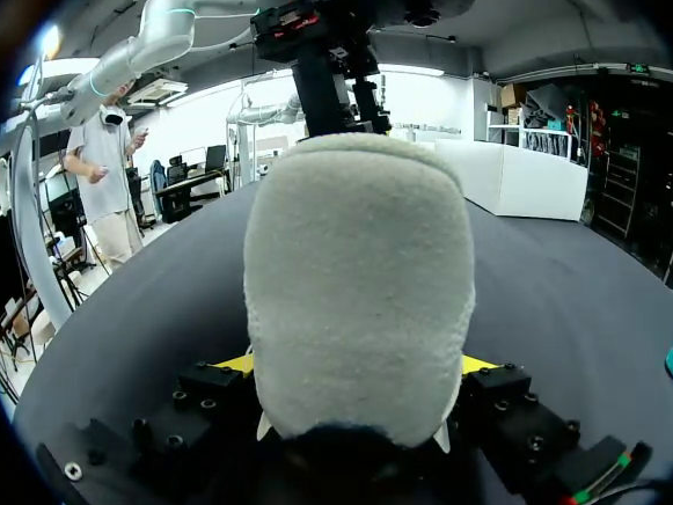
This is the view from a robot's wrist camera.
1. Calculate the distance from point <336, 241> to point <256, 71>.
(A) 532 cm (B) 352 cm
(A) 532 cm
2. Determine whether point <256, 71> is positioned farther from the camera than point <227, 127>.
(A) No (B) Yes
(B) Yes
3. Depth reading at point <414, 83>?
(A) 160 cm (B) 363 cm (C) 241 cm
(B) 363 cm
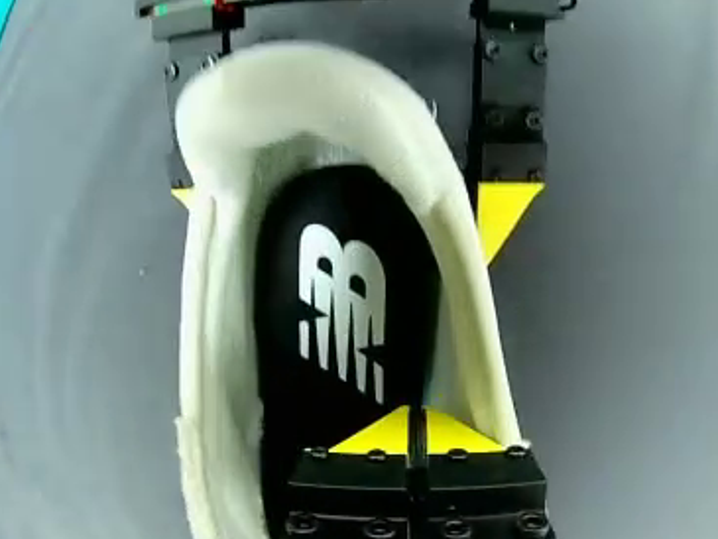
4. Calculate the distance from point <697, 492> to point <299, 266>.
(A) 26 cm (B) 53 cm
(A) 26 cm
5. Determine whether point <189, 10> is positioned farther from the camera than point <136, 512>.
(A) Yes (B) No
(B) No
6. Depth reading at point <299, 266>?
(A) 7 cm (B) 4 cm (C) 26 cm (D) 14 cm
(D) 14 cm
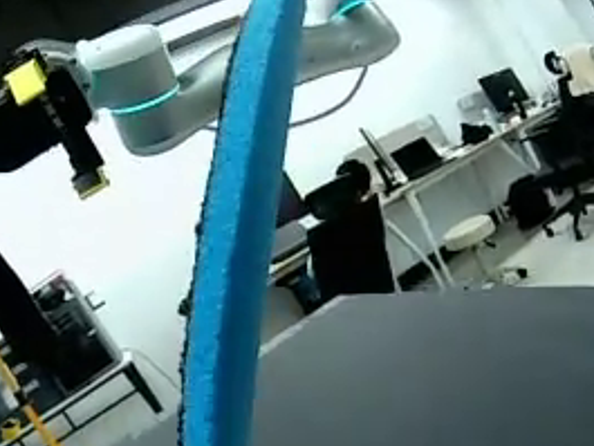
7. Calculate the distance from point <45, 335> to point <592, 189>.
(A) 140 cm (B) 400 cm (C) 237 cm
(B) 400 cm
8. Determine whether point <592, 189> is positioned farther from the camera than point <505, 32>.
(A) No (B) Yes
(A) No
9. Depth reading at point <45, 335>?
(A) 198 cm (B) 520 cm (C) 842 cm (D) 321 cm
(A) 198 cm
